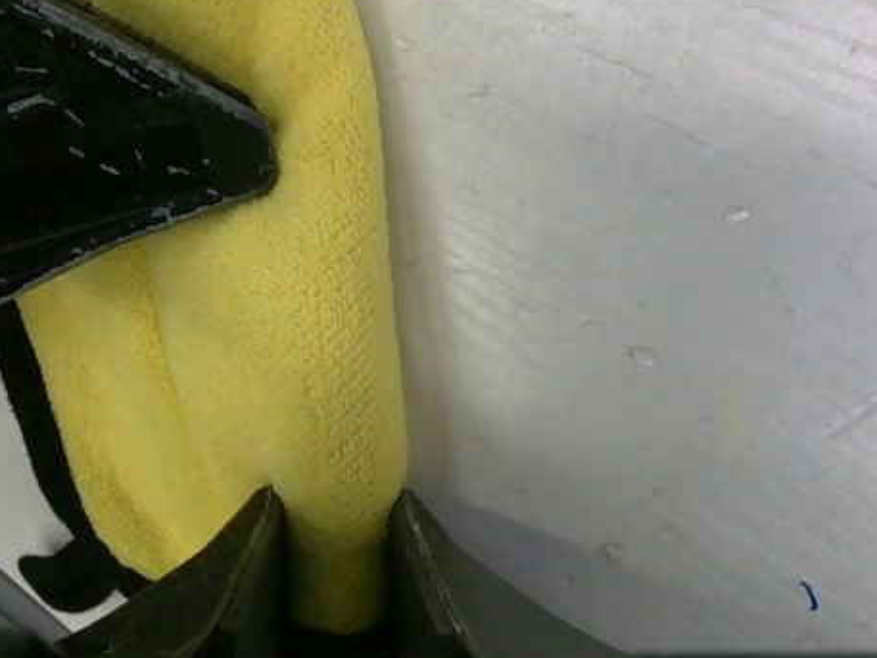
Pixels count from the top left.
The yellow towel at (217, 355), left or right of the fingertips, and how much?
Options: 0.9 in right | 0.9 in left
0.9 in left
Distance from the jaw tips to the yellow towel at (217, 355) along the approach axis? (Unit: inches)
0.6 in.
